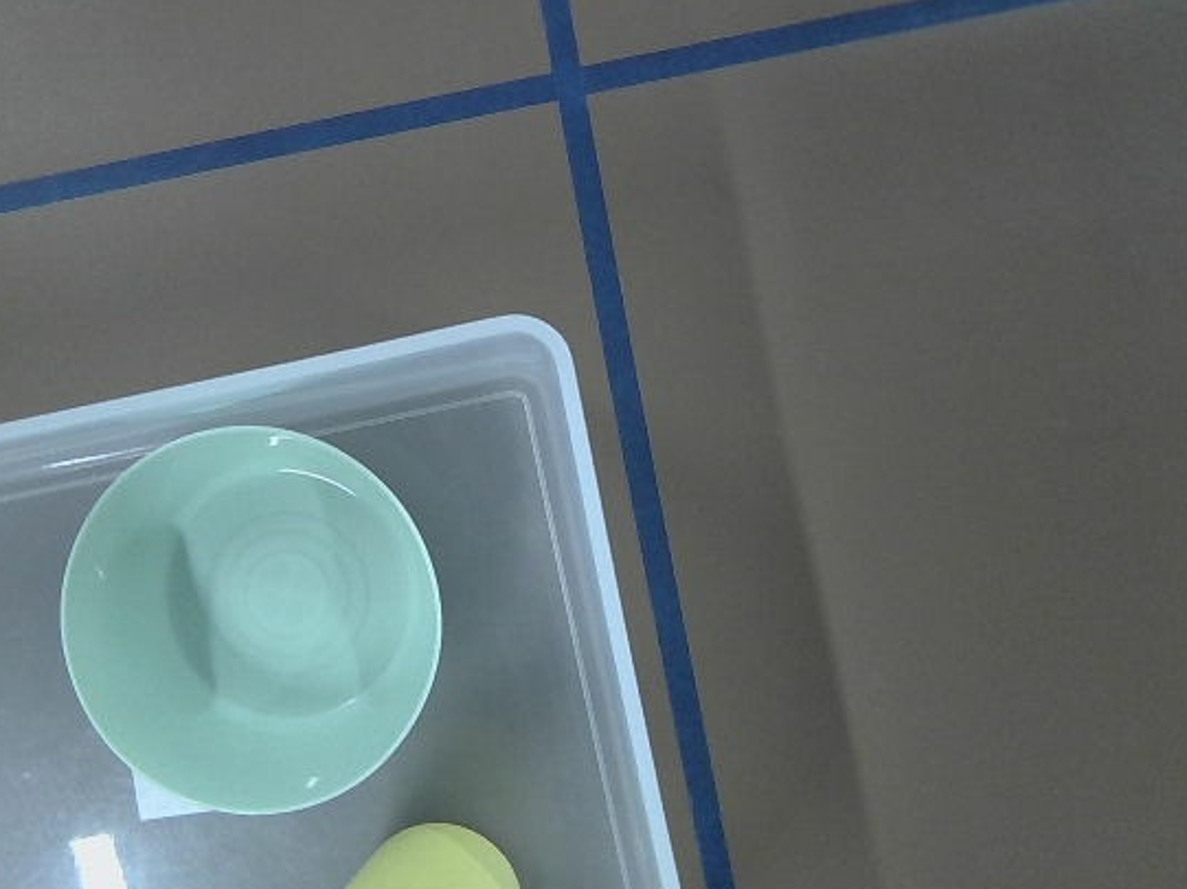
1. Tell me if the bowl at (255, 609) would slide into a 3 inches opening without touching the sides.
no
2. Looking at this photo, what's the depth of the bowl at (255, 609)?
14.1 inches
